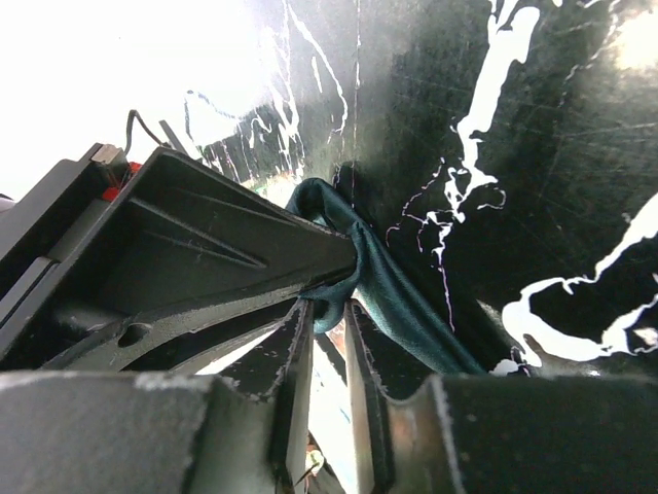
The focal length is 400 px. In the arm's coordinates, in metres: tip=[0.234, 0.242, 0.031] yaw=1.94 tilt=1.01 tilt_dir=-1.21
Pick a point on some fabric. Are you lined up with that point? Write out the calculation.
Fabric: pixel (401, 311)
Where the gripper would land if lowered straight down: (328, 303)
Gap right in the image ≈ 0.019 m
Gap up in the image ≈ 0.004 m
Image right, in the arm's axes = (cos(yaw), sin(yaw)) = (cos(1.94), sin(1.94)) = (-0.361, 0.933)
Image up, in the arm's axes = (-sin(yaw), cos(yaw)) = (-0.933, -0.361)
Move = gap right * image right + gap up * image up = 0.019 * (-0.361, 0.933) + 0.004 * (-0.933, -0.361) = (-0.011, 0.016) m
New position = tip + move = (0.234, 0.242) + (-0.011, 0.016) = (0.223, 0.258) m
Length of the move = sqrt((-0.011)^2 + 0.016^2) = 0.019 m
Lined up (within 0.02 m)? 0.019 < 0.02, so yes
